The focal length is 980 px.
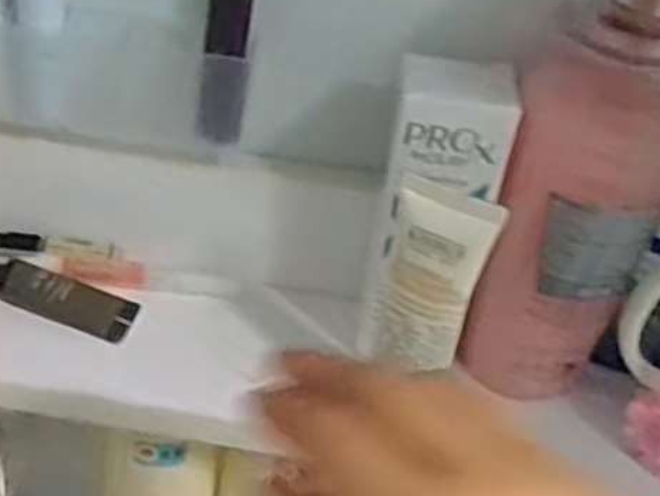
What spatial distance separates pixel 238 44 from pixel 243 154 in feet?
0.17

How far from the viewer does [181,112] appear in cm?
42.3

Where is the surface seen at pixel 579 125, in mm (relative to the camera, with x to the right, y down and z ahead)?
(86, -42, 364)

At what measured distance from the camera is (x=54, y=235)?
0.45 metres

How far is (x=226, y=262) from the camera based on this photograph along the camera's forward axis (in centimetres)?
45.0

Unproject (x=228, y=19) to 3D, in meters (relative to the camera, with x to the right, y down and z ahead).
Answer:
(-0.041, -0.091, 0.392)

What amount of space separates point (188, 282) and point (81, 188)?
66 millimetres

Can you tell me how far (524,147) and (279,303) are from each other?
136 mm

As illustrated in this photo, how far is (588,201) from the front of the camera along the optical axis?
1.199 ft

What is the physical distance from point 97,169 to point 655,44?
231 mm

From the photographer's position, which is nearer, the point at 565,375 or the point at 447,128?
the point at 447,128

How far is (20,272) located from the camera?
1.348ft

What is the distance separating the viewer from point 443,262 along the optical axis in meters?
0.35

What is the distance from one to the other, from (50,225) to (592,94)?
24.3 centimetres

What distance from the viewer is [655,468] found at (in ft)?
1.31

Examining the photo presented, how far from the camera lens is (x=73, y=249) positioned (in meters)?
0.44

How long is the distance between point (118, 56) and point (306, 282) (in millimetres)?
133

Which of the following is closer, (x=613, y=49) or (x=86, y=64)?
(x=613, y=49)

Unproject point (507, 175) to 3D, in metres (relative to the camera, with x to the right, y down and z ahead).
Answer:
(0.064, -0.026, 0.379)

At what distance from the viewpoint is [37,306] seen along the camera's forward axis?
0.41m
